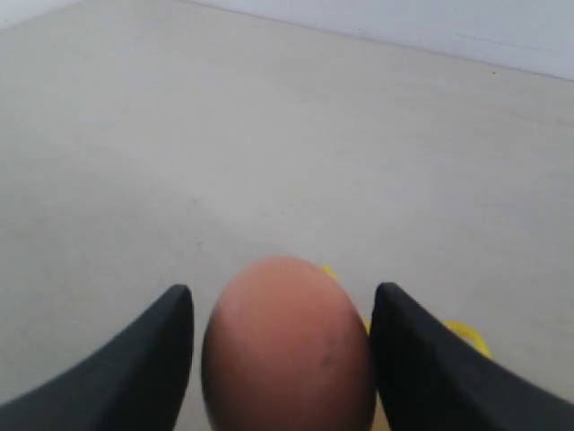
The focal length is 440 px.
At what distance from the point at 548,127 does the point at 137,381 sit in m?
0.294

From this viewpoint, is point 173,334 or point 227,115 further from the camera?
point 227,115

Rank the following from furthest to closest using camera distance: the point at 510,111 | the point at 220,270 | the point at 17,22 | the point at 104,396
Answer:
the point at 17,22
the point at 510,111
the point at 220,270
the point at 104,396

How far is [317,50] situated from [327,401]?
14.72 inches

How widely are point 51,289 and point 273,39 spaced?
12.57 inches

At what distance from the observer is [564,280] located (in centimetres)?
19.7

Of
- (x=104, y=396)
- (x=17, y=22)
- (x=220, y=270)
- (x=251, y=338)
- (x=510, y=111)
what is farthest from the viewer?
(x=17, y=22)

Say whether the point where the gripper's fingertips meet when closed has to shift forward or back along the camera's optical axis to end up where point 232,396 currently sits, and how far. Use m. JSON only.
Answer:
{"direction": "back", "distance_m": 0.029}

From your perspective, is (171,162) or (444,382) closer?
(444,382)

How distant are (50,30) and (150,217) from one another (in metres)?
0.412

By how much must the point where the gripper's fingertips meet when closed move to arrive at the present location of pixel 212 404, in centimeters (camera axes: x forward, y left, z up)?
(-2.5, 1.5, -1.2)

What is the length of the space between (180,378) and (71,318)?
13.5 centimetres

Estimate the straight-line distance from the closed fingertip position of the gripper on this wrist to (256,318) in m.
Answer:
0.024

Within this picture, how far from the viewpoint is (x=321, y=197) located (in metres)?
0.257

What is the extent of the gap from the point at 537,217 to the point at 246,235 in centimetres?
15.0

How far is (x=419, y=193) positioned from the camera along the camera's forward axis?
0.251 meters

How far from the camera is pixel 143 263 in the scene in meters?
0.233

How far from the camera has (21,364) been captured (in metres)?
0.196

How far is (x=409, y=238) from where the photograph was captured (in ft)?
0.741

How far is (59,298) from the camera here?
0.730 feet

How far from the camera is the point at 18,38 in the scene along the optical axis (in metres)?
0.537

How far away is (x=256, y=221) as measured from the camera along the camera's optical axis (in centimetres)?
24.9

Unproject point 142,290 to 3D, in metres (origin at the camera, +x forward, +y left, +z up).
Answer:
(0.220, 0.071, -0.046)

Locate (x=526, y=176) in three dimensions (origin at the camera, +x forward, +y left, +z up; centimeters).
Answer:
(25.1, -13.6, 1.2)

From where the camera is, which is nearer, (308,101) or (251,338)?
(251,338)

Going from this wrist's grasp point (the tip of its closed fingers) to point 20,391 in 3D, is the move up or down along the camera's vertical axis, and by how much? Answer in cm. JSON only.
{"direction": "down", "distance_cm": 4.9}

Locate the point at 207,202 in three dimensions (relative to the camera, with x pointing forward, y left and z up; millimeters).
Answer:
(266, 47, -3)
